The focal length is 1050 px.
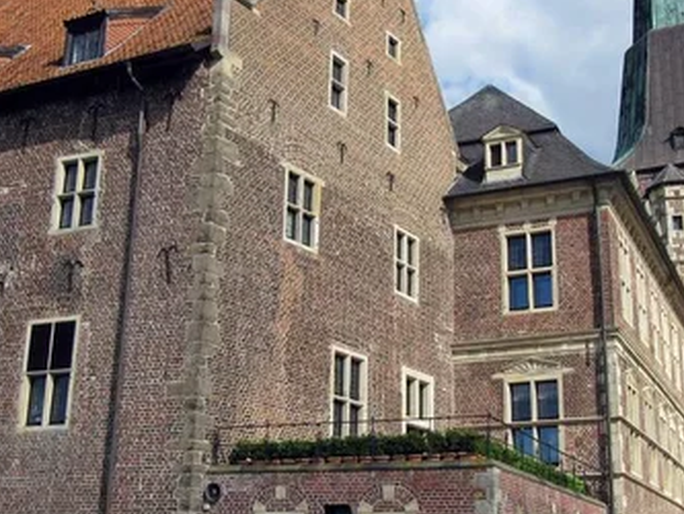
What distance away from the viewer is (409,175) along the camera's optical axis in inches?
1128

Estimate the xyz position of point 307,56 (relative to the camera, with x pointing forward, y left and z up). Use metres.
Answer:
(25.07, 0.82, 4.75)

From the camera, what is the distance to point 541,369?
27.2m

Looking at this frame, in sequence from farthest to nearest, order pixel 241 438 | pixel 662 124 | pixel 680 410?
pixel 662 124
pixel 680 410
pixel 241 438

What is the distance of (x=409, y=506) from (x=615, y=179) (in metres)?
12.2

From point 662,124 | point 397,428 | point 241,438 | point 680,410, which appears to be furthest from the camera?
point 662,124

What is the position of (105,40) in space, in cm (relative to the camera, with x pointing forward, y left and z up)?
(2387, 529, 486)

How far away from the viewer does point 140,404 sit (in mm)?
20272

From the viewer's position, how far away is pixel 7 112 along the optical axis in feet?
79.9

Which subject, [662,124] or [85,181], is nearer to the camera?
[85,181]

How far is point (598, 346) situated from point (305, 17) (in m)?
10.9

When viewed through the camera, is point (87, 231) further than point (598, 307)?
No

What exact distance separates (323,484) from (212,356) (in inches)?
127

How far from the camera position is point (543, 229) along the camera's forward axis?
92.8ft

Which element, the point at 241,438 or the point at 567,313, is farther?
the point at 567,313

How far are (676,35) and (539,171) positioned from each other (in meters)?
35.2

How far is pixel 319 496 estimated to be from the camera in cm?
1924

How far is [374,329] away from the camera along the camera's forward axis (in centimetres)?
2586

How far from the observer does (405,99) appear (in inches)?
1161

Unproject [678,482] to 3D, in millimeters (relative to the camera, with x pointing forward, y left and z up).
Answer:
(37662, -12167, -8123)

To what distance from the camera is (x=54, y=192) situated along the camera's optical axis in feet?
75.2

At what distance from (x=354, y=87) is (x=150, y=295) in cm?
894

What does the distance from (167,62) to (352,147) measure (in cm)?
586
